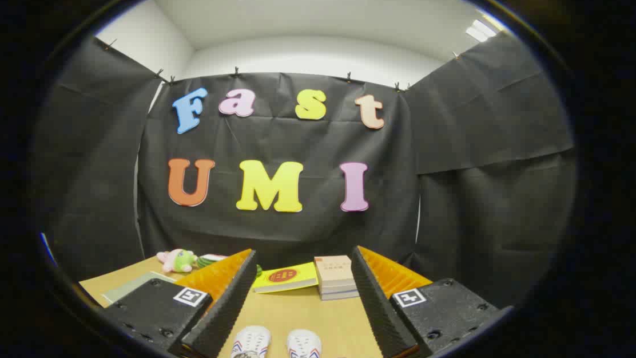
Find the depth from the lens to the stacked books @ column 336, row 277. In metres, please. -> Roughly 0.616 m.
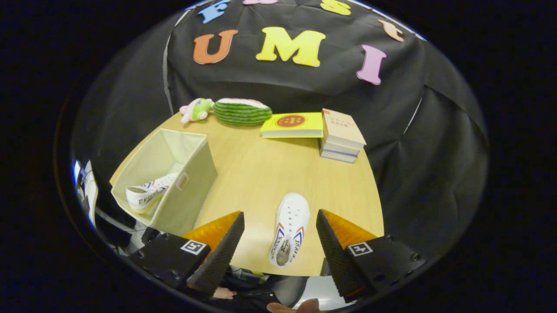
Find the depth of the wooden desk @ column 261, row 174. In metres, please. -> Roughly 0.485 m.
